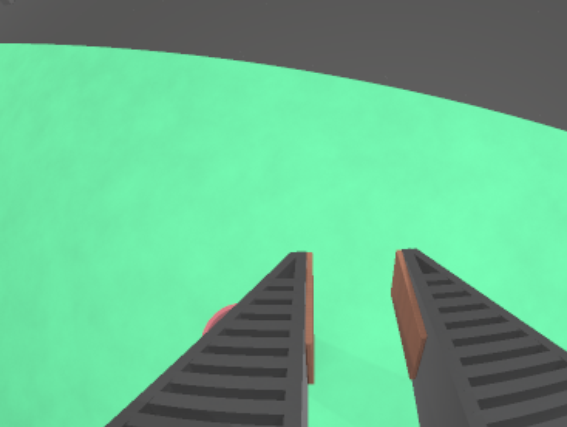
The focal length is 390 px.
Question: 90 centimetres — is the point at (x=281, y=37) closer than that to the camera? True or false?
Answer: false

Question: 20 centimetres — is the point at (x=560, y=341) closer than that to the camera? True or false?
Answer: false

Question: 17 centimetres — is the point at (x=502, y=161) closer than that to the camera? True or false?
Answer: false

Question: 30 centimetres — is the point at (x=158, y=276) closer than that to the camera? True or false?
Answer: false

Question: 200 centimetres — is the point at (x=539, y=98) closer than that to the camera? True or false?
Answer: true

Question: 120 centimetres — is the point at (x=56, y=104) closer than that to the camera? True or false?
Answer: true

